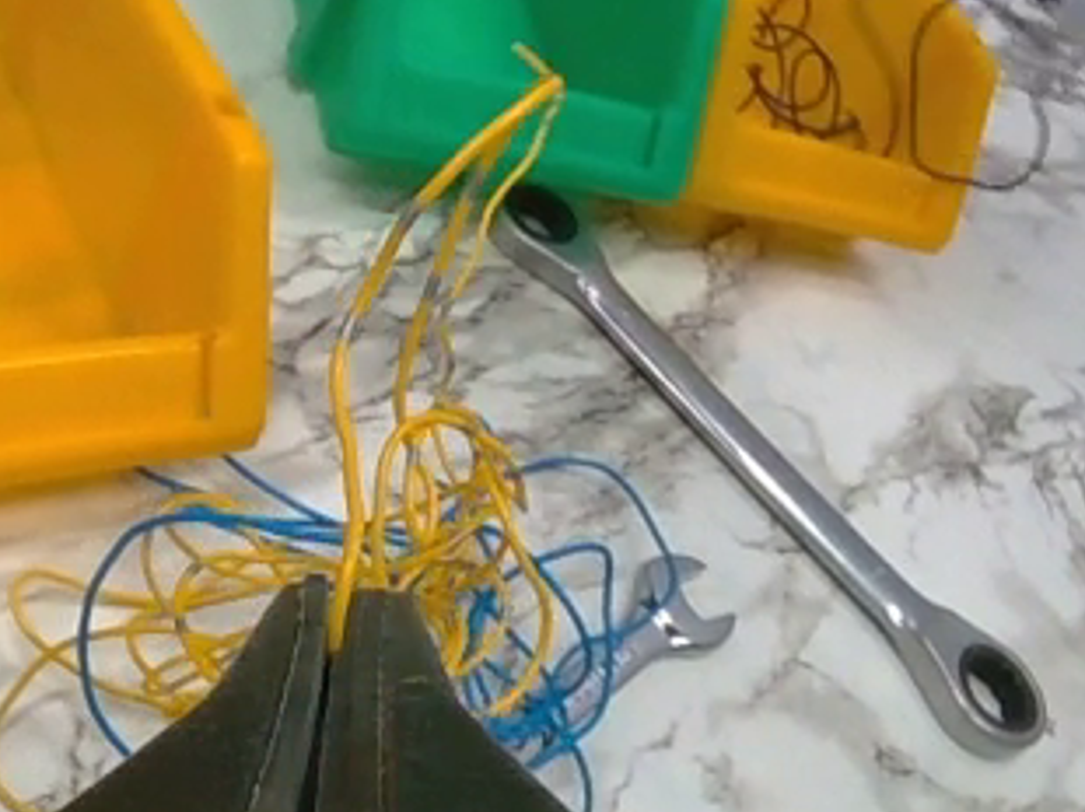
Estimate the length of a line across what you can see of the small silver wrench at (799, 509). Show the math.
Actual span ≈ 22.3 cm
Edges: (504, 212), (1032, 743)
Span in the image = √((1032 - 504)² + (743 - 212)²) = 749 px
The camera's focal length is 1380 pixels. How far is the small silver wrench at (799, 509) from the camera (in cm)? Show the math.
Distance = focal length × actual span / span in the image = 1380 × 22.3 / 749 = 41.1 cm
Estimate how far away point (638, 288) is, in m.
0.46
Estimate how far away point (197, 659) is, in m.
0.31
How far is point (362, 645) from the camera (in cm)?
12.1
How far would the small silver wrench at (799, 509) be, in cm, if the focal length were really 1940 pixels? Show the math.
Distance = focal length × actual span / span in the image = 1940 × 22.3 / 749 = 57.8 cm
